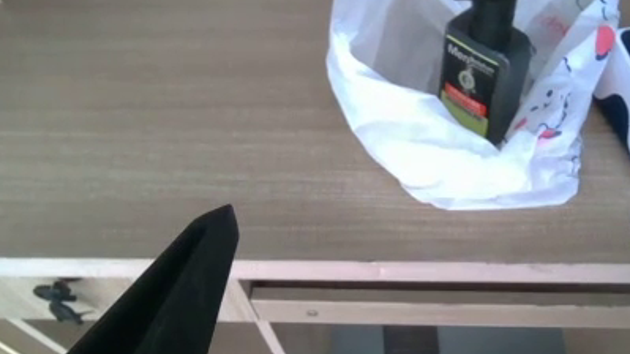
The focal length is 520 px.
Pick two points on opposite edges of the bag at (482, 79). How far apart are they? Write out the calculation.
True size: about 21.7 cm
Opposite edges: (329, 79), (597, 79)
Size in pixels = 597 - 329 = 268 px
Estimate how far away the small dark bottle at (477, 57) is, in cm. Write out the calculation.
True size: about 6.4 cm
Opposite edges: (445, 54), (528, 64)
Size in pixels = sqrt((528 - 445)^2 + (64 - 54)^2) = 84 px
Distance = focal length * true size / size in pixels = 520 * 6.4 / 84 = 39.6 cm
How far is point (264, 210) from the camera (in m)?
0.413
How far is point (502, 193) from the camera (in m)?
0.377
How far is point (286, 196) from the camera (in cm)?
42.1
